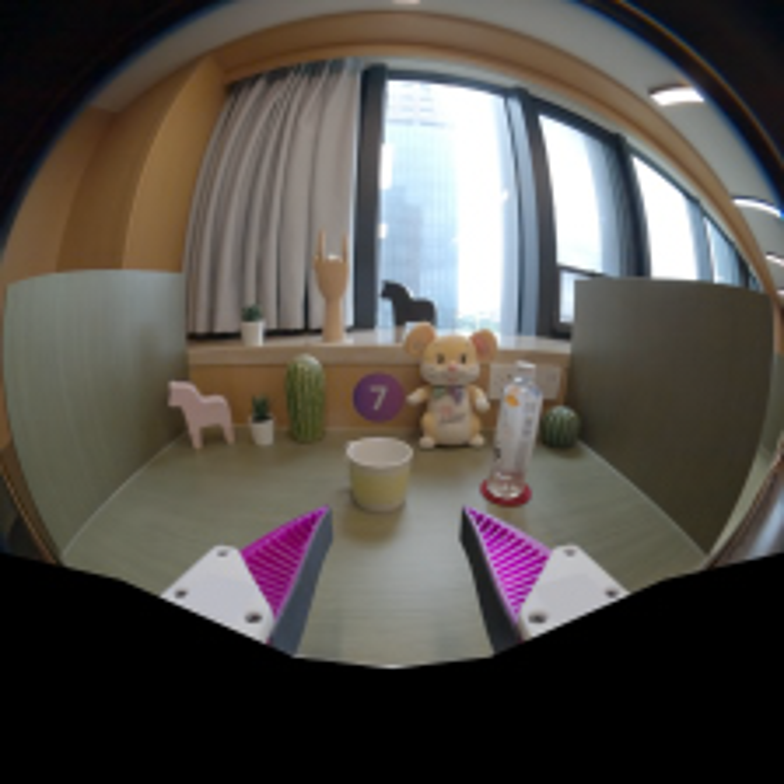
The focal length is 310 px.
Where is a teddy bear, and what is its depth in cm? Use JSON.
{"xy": [446, 362], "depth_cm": 59.8}
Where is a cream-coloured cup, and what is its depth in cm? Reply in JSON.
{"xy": [379, 470], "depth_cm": 39.9}
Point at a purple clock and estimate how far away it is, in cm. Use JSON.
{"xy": [379, 397], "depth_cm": 70.6}
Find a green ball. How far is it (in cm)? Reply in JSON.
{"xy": [558, 428], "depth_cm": 60.4}
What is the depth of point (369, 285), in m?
1.109
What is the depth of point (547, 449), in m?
0.615
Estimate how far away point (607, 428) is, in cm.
54.4
